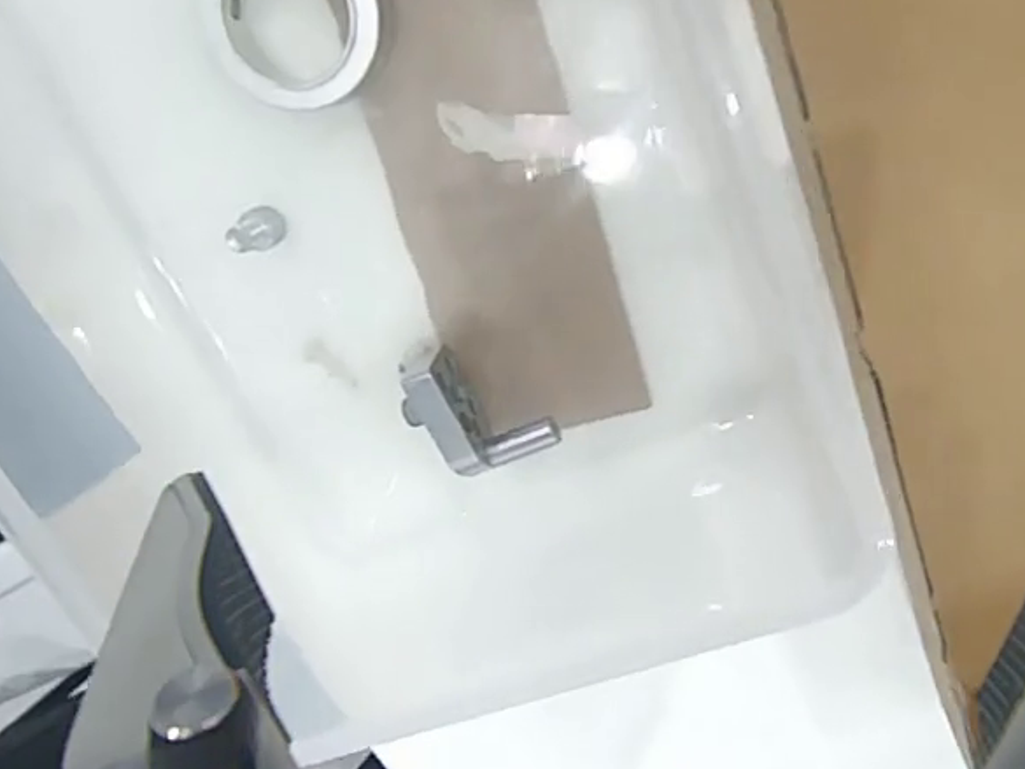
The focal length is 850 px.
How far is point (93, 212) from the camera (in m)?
0.255
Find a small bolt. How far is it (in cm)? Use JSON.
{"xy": [254, 230], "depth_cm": 25.4}
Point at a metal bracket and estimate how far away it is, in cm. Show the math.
Position in the image: (461, 417)
Opposite edges: (402, 380), (521, 458)
Span in pixels = √((521 − 402)² + (458 − 380)²) = 142 px
Physical span ≈ 4.7 cm
Depth = focal length × physical span / span in pixels = 850 × 4.7 / 142 = 28.1 cm
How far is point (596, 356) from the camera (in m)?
0.277
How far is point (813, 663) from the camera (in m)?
0.327
